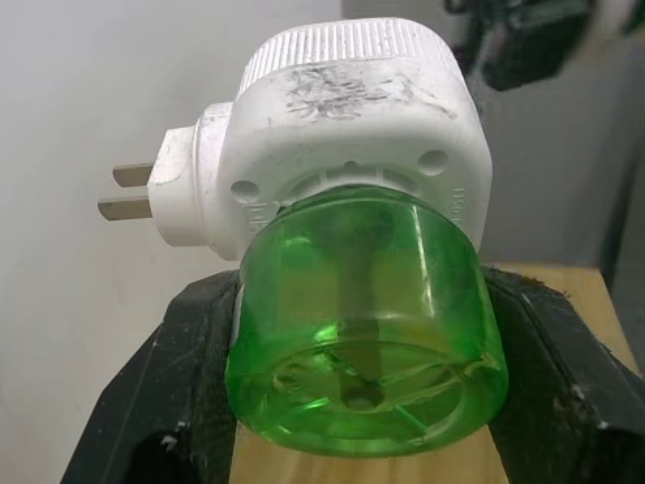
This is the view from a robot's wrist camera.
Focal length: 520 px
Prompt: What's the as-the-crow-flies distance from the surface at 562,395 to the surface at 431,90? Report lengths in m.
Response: 0.052 meters

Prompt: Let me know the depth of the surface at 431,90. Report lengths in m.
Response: 0.088 meters

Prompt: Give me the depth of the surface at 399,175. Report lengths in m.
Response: 0.090 meters

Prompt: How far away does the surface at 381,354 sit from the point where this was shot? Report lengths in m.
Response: 0.069 meters

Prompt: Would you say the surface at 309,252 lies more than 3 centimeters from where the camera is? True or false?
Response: true

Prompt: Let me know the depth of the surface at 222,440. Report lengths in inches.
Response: 2.8 inches

